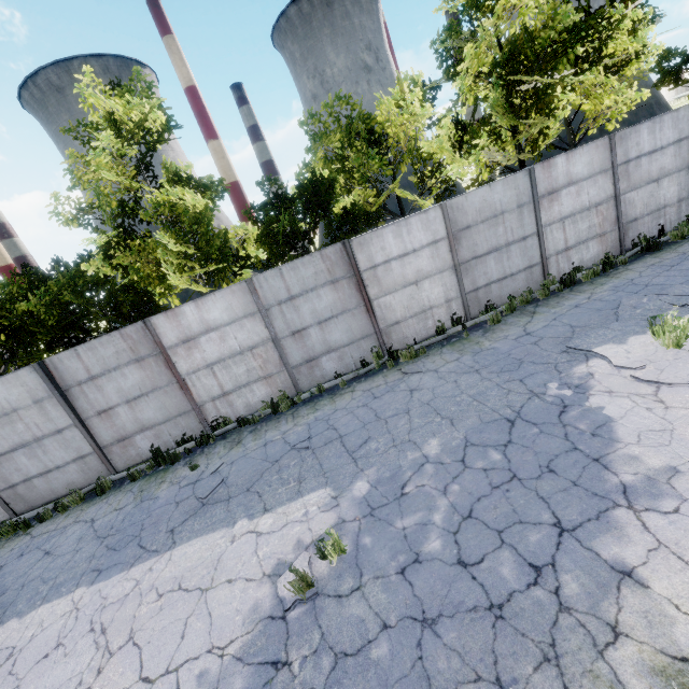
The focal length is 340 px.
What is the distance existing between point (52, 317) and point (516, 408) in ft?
43.2

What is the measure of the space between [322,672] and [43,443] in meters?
9.84

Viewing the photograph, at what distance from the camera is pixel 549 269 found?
11133mm

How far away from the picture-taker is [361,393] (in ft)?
30.2

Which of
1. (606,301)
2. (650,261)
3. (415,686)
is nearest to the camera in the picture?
(415,686)

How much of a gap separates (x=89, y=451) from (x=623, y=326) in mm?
13926

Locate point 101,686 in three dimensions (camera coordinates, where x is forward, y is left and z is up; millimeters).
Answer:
(4449, 3135, -4414)

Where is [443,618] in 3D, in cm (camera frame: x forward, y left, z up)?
(377, -108, -300)

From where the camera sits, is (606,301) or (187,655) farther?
(606,301)

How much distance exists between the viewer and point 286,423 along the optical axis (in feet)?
30.0

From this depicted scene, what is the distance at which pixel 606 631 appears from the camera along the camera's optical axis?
3207mm

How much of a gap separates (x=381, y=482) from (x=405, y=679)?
271cm

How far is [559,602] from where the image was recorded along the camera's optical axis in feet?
11.6

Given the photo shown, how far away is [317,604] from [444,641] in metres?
1.64

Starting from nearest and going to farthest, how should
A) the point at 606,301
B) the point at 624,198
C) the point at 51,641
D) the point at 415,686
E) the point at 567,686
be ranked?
the point at 567,686, the point at 415,686, the point at 51,641, the point at 606,301, the point at 624,198

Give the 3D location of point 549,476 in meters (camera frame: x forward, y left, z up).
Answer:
(4.90, -2.92, -1.88)

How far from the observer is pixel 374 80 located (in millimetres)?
68750

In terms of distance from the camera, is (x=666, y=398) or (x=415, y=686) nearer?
(x=415, y=686)

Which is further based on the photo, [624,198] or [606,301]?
[624,198]

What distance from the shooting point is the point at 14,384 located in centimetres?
890

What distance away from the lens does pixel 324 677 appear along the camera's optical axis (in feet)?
12.0

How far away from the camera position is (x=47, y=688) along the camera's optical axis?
4691mm

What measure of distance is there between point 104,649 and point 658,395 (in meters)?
9.18
